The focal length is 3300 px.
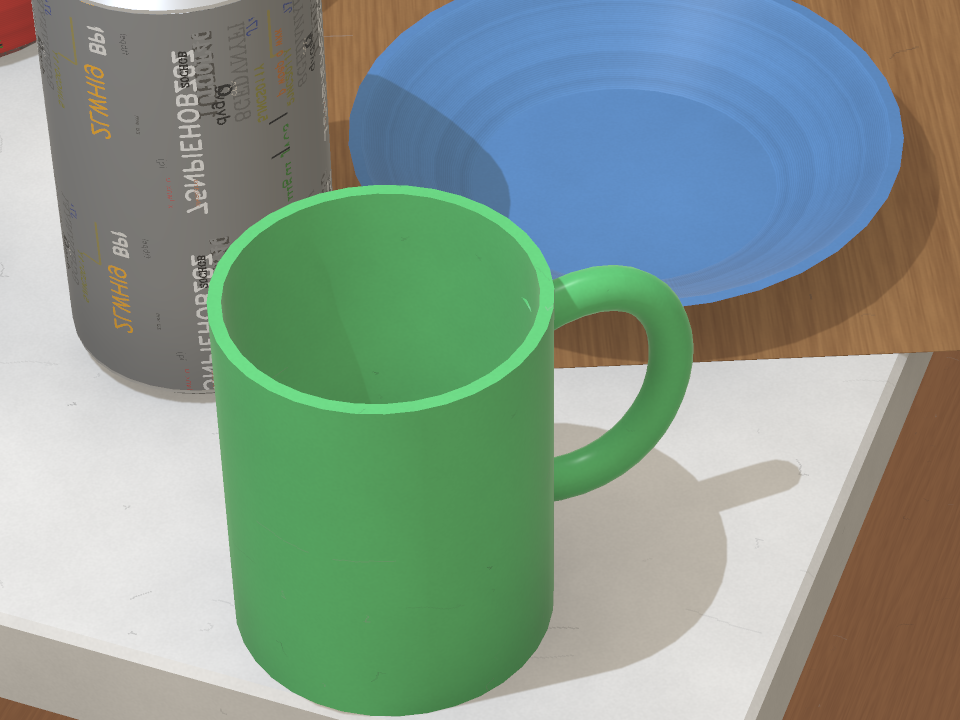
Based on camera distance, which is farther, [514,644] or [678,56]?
[678,56]

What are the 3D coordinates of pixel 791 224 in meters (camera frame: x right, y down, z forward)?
(0.079, -0.034, 0.832)

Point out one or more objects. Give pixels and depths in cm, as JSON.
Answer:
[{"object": "plate", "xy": [641, 132], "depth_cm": 86.8}]

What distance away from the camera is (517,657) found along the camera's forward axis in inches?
28.77

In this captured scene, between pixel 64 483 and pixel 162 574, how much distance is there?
0.129ft

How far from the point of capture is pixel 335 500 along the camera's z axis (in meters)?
0.681

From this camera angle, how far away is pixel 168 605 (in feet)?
2.461

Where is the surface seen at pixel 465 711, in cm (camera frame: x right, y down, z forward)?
(-0.3, 7.7, 72.5)

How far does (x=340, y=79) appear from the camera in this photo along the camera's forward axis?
0.894 m

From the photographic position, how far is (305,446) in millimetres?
674

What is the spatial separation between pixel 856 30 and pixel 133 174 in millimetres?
244

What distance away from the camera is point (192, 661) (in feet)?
2.419

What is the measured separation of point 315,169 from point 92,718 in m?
0.138

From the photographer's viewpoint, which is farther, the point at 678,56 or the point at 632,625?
the point at 678,56

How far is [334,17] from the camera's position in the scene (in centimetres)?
91.4

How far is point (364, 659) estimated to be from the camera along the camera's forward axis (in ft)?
2.337

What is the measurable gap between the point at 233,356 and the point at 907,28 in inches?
11.79

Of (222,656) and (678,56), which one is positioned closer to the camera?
(222,656)
